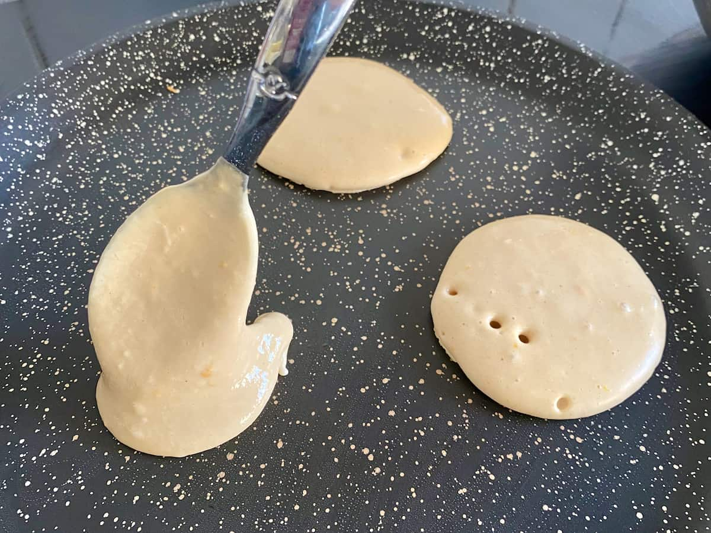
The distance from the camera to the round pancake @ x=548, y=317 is 29.8 cm.
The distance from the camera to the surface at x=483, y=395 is 29.1 cm.
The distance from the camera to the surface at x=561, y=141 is 35.2 cm.
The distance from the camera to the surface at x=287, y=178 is 33.3 cm.
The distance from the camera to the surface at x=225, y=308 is 26.7 cm.
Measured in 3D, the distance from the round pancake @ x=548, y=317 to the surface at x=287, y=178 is 11.3 cm.
